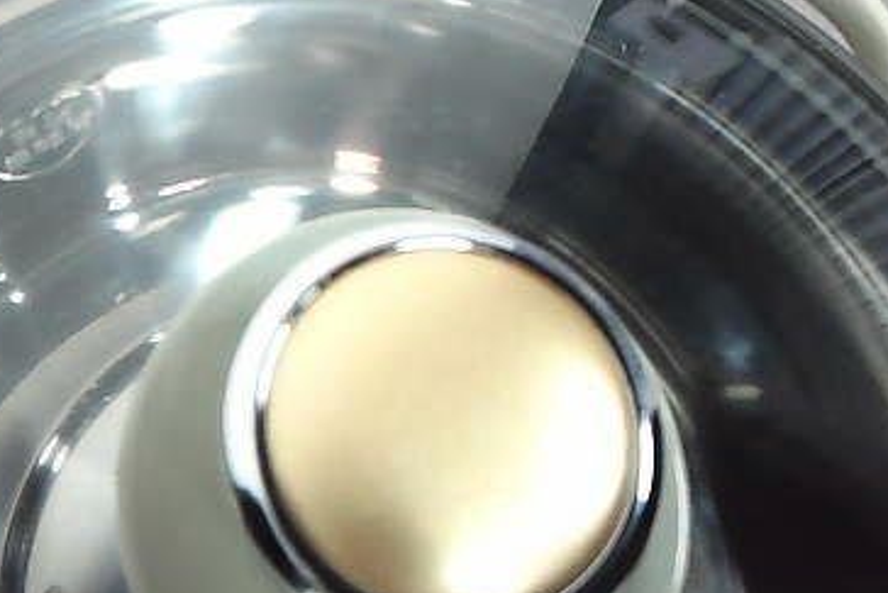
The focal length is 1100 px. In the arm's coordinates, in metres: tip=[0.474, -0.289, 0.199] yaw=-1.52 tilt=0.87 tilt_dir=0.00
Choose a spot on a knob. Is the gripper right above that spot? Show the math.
Knob: at (425, 481)
Where the gripper would land: (332, 401)
Error right in the picture ≈ 0.008 m
Error up in the picture ≈ -0.013 m
Picture right, in the arm's axes = (cos(yaw), sin(yaw)) = (cos(-1.52), sin(-1.52)) = (0.051, -0.999)
Picture up, in the arm's axes = (-sin(yaw), cos(yaw)) = (0.999, 0.051)
Move = error right × picture right + error up × picture up = 0.008 × (0.051, -0.999) + (-0.013) × (0.999, 0.051) = (-0.013, -0.009) m
Target = tip + move = (0.474, -0.289) + (-0.013, -0.009) = (0.461, -0.298) m
Distance to move = √((-0.013)² + (-0.009)²) = 0.016 m
Lined up (within 0.02 m)? 0.016 < 0.02, so yes
